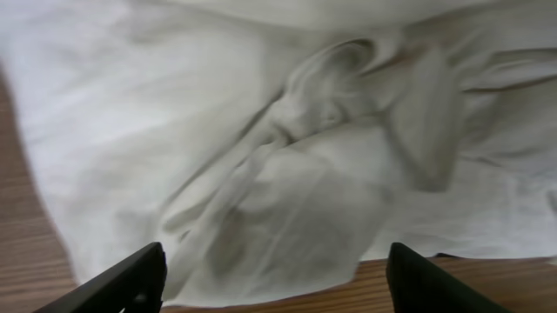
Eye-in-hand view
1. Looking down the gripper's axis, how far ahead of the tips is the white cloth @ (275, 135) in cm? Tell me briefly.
8.0 cm or so.
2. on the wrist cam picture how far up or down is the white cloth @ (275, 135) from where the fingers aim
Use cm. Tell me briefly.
Around 1.3 cm up, I think.
